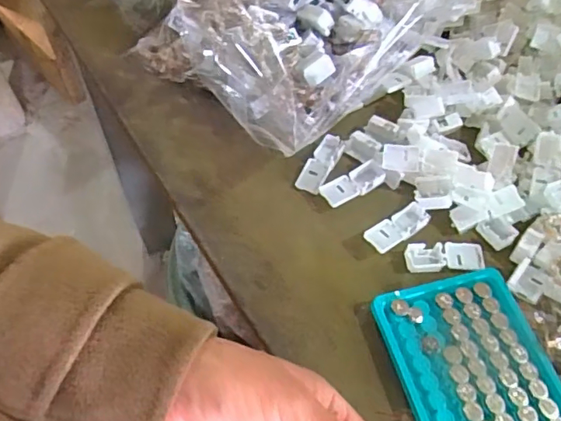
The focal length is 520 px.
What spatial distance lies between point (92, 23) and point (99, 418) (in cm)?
38.3

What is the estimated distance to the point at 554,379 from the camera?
31.8 cm

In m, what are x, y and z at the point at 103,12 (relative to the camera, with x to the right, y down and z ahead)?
(-0.169, -0.189, 0.501)

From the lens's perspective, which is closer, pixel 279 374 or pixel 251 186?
pixel 279 374

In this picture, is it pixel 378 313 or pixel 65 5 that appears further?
pixel 65 5

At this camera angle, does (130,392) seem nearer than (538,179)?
Yes

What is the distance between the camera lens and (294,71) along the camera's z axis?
388 millimetres

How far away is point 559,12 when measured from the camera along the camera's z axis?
44.6cm

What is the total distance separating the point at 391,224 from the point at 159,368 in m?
0.208

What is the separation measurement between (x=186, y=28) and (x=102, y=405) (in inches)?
10.36

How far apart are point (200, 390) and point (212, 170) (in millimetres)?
213

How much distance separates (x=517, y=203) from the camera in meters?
0.386

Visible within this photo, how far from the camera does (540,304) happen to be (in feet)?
1.181

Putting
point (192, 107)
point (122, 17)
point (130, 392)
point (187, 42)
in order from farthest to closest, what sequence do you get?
point (122, 17), point (192, 107), point (187, 42), point (130, 392)

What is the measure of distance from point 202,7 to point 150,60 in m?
0.110

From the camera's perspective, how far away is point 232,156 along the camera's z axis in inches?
16.48

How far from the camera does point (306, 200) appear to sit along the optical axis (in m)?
0.400

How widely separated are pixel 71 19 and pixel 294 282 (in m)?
0.332

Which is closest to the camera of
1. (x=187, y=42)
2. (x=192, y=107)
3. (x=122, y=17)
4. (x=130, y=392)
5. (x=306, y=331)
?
(x=130, y=392)

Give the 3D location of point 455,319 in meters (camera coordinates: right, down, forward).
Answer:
(0.114, 0.071, 0.340)

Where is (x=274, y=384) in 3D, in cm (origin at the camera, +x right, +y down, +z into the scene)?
(-0.3, 7.9, 23.9)

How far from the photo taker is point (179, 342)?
0.786 feet

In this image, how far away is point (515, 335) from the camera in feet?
1.098
